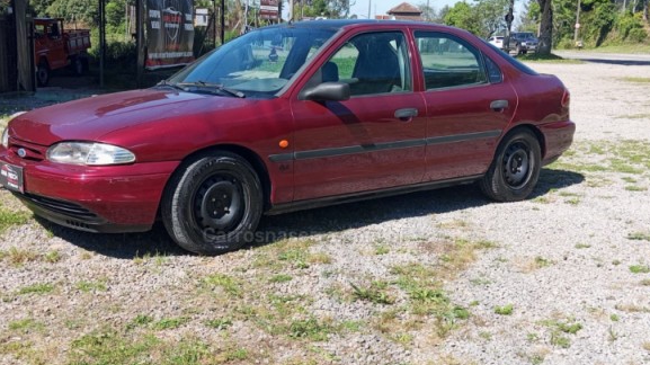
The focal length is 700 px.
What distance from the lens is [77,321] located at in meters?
3.64

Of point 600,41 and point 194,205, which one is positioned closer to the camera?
point 194,205

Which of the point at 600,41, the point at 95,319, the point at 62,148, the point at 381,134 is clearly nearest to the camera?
the point at 95,319

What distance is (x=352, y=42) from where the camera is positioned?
17.6 ft

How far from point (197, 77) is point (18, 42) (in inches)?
371

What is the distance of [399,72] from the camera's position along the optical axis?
220 inches

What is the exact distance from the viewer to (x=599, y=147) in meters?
9.86

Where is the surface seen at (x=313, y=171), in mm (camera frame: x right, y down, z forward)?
(-81, -77, 5015)

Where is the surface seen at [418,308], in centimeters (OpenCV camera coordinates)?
(53, 72, 404)

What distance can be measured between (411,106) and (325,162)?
93 cm

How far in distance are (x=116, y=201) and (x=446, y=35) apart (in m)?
3.24

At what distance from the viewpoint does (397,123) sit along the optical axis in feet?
17.8

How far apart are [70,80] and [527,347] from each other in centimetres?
1793

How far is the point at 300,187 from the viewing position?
4986 millimetres

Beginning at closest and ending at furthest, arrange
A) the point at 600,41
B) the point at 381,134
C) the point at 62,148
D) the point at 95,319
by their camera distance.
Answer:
the point at 95,319
the point at 62,148
the point at 381,134
the point at 600,41

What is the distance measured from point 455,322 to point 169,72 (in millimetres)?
16487

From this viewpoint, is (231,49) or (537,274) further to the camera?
(231,49)

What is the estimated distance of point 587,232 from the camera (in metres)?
5.63

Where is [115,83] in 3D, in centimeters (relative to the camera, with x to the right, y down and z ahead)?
(-546, -257, 1813)

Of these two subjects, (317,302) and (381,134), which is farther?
(381,134)

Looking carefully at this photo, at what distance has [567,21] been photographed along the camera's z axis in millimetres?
67864

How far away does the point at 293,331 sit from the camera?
3.67 meters

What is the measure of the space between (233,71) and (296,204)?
1.20 m
